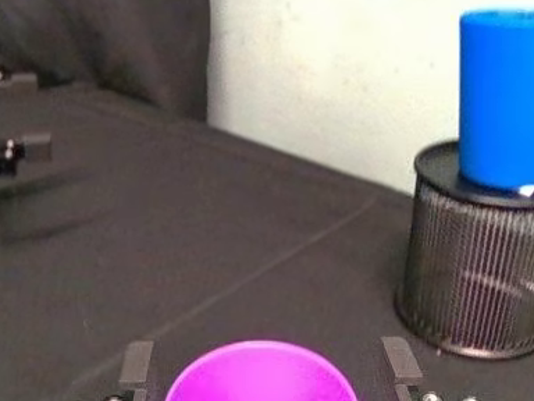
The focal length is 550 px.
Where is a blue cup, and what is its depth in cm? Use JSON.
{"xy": [523, 57], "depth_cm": 23.9}
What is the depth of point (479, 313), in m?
0.286
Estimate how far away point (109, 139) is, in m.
0.639
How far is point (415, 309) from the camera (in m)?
0.315
